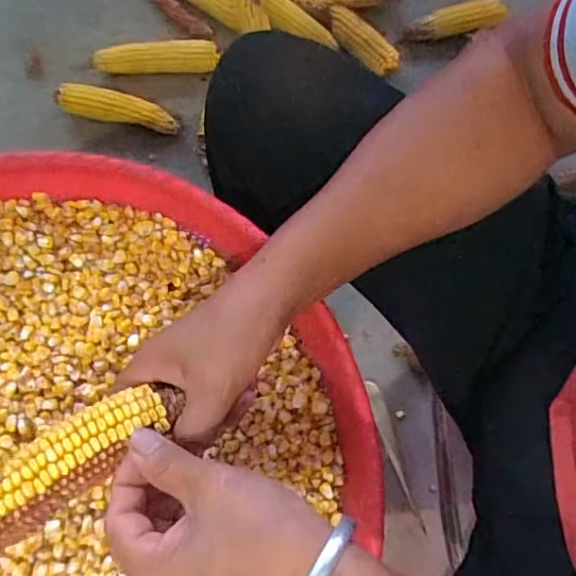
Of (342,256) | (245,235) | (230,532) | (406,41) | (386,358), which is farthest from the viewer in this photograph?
(406,41)

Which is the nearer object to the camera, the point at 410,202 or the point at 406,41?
the point at 410,202

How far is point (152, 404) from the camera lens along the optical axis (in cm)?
30.1

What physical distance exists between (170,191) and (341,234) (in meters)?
0.139

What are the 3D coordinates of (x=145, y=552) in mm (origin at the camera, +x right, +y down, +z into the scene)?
(-67, 124, 245)

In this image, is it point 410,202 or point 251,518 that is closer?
point 251,518

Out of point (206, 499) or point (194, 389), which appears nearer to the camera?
point (206, 499)

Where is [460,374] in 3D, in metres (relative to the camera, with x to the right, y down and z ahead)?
(0.138, 0.069, 0.431)

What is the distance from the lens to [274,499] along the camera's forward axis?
24.9 cm

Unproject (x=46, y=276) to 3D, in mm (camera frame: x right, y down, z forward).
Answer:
(-186, -9, 398)

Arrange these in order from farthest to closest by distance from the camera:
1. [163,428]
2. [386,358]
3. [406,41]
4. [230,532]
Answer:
[406,41], [386,358], [163,428], [230,532]

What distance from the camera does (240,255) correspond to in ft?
1.327

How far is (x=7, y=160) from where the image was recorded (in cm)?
37.0

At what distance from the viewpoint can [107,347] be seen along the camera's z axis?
395 millimetres

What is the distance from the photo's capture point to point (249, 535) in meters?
0.236

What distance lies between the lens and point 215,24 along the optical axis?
90.1 cm

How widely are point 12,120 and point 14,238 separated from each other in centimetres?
59.5

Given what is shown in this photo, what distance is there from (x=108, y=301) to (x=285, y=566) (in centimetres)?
24.2

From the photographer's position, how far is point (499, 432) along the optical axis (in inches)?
16.18

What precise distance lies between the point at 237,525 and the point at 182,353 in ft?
0.342

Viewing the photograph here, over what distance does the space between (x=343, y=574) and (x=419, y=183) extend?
21.6 cm

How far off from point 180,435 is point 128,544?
6.4cm

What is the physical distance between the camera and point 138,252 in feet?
1.348
